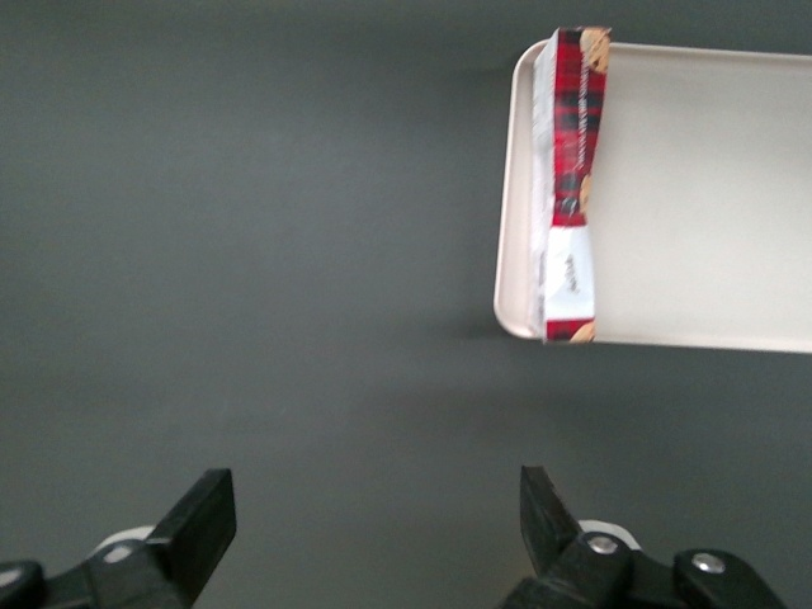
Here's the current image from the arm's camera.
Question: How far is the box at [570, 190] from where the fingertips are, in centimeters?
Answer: 31.0

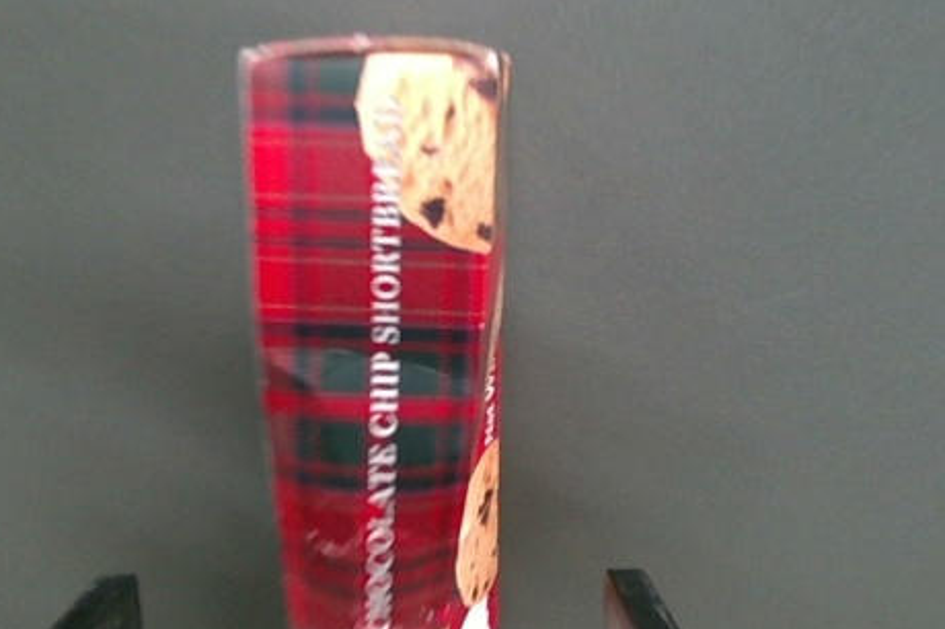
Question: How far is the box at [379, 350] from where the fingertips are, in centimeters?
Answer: 4.8

